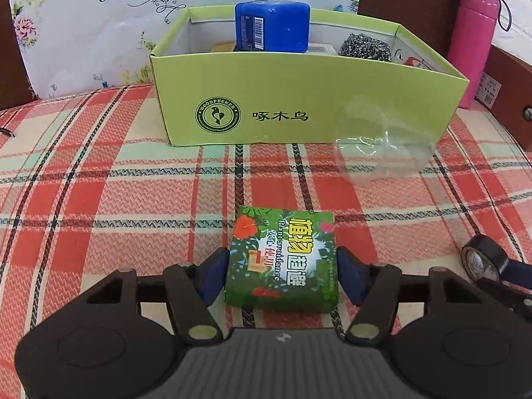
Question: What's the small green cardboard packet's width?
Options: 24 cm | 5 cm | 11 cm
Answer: 5 cm

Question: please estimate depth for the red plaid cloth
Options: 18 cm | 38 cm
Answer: 18 cm

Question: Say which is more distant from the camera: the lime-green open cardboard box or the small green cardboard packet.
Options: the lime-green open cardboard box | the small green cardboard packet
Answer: the lime-green open cardboard box

